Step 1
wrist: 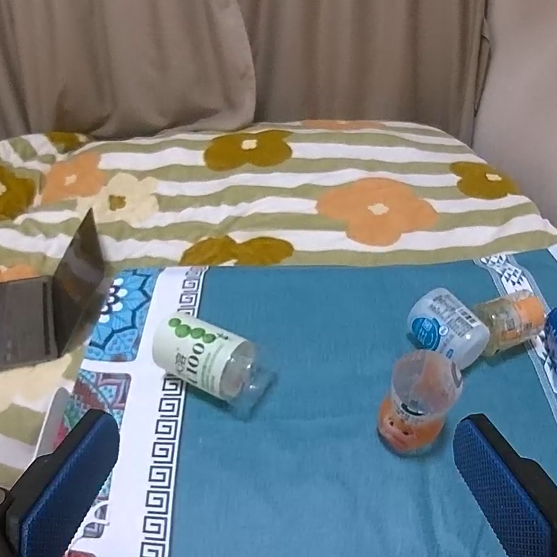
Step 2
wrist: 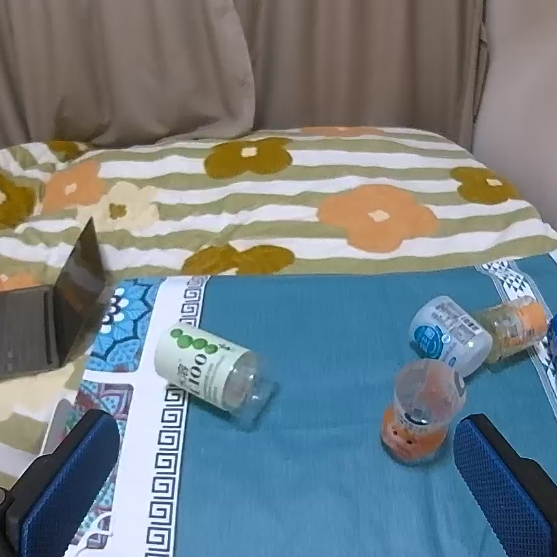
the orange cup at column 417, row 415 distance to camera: 28cm.
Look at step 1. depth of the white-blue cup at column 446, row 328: 37cm.
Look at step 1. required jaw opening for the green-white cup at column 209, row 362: 6cm.
